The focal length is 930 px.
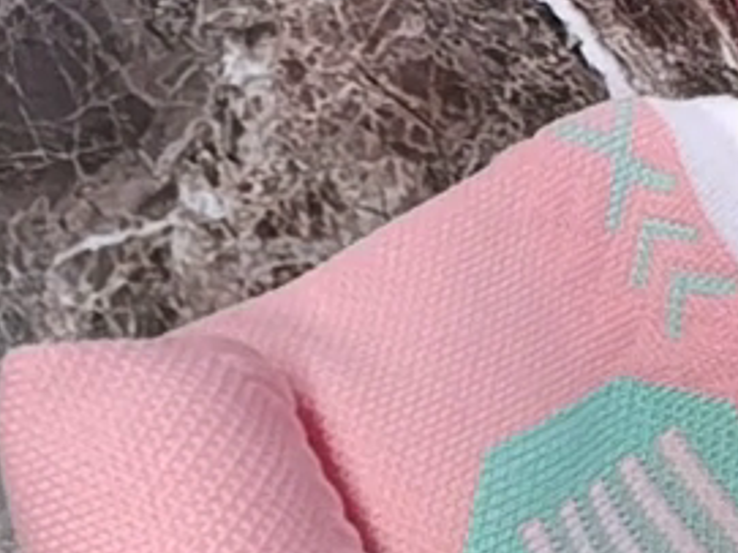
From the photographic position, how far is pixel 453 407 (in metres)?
0.109

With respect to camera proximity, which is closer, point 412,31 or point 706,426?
point 706,426

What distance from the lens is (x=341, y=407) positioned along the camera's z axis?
10.8 centimetres

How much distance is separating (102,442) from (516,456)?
4.8cm

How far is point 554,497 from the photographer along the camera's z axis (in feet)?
0.350

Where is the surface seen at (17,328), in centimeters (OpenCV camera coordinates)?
(-5.1, 0.8, 12.8)

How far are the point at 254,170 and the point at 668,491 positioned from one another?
0.077 meters

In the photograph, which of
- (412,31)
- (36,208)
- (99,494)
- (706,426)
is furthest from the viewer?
(412,31)

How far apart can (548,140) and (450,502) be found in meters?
0.052

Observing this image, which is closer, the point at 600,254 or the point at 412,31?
the point at 600,254

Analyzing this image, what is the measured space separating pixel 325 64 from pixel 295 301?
0.170ft

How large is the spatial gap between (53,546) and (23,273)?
0.186 ft

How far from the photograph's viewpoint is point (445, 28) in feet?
0.517

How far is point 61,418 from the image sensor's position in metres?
0.089

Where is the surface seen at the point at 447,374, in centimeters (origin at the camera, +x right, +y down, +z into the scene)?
(0.9, 1.2, 11.1)

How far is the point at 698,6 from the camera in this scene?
167mm

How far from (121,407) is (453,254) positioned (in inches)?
1.92

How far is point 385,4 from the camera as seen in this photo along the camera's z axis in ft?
0.518

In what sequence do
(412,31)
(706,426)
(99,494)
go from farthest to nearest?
(412,31) > (706,426) > (99,494)

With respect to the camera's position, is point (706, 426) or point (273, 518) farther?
point (706, 426)

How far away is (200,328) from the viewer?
0.387ft

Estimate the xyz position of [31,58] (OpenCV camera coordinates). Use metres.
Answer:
(-0.056, -0.036, 0.145)

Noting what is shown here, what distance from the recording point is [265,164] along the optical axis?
143 mm
